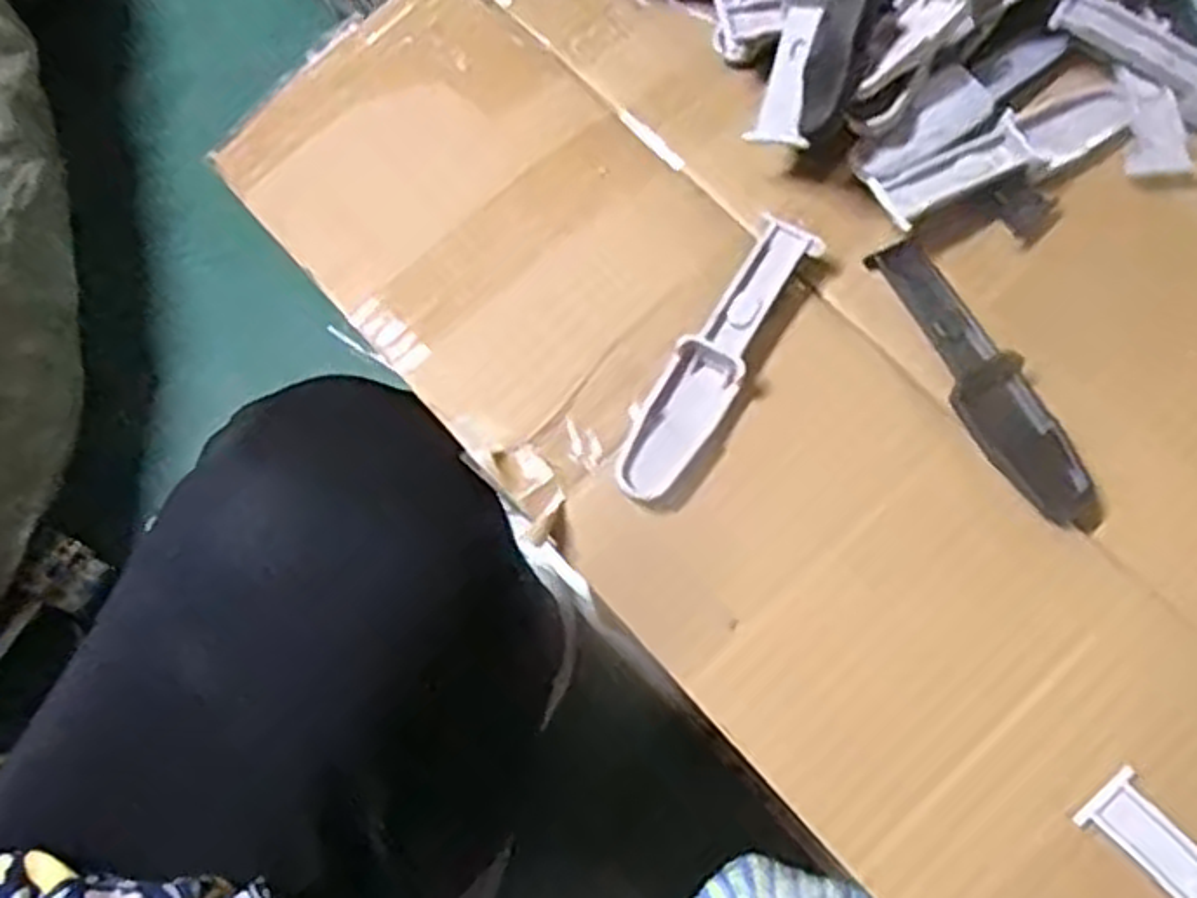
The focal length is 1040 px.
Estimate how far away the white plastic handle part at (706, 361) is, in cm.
33.1
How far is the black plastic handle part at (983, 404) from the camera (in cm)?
32.7
